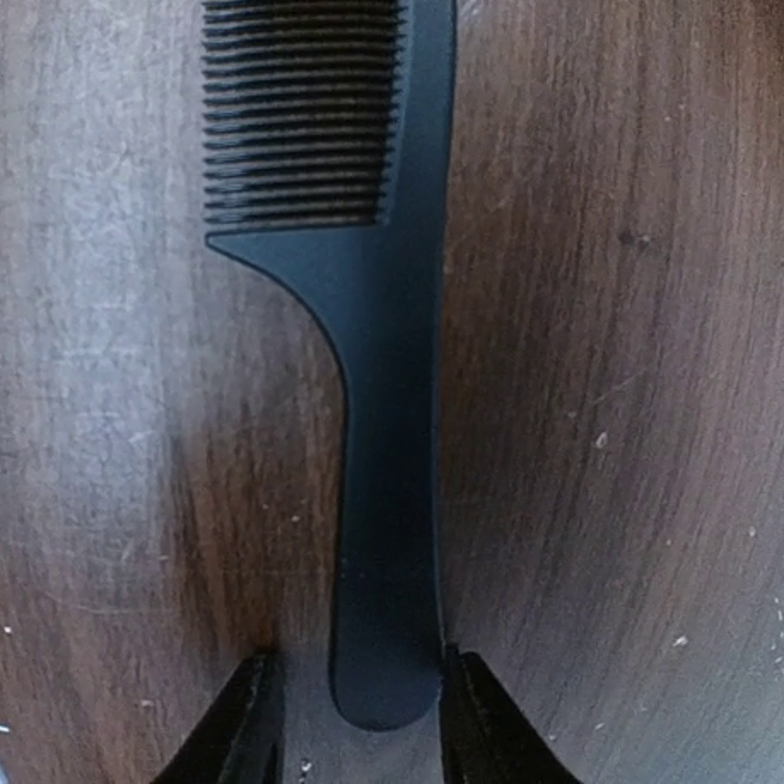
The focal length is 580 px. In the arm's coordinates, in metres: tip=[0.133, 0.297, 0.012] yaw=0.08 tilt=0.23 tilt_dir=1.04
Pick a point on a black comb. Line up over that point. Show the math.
Black comb: pixel (328, 57)
Spot straight below the gripper: (359, 667)
Error right in the picture ≈ -0.002 m
Error up in the picture ≈ 0.099 m
Picture right, in the arm's axes = (cos(yaw), sin(yaw)) = (cos(0.08), sin(0.08)) = (0.997, 0.080)
Picture up, in the arm's axes = (-sin(yaw), cos(yaw)) = (-0.080, 0.997)
Move = error right · picture right + error up · picture up = -0.002 · (0.997, 0.080) + 0.099 · (-0.080, 0.997) = (-0.010, 0.099) m
Goal = tip + move = (0.133, 0.297) + (-0.010, 0.099) = (0.123, 0.396) m
Distance to move = √((-0.010)² + 0.099²) = 0.100 m
Lined up before moving (within 0.02 m)? 0.100 ≥ 0.02, so no
